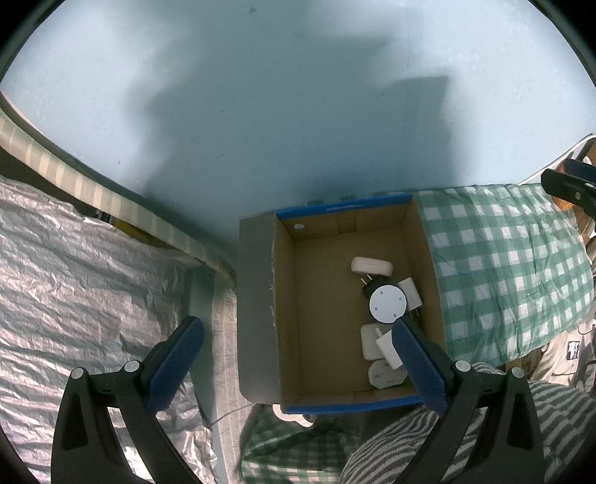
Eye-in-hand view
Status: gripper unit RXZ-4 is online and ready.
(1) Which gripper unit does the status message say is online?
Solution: Unit RXZ-4
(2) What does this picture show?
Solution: A gripper is held over an open cardboard box with several white plug-like items and a black plug inside, next to green checked fabric and a pale blue surface.
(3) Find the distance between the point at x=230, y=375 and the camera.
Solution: 30.3 inches
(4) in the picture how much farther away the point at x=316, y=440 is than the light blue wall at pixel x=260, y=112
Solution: 17.4 inches
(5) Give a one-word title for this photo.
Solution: Box
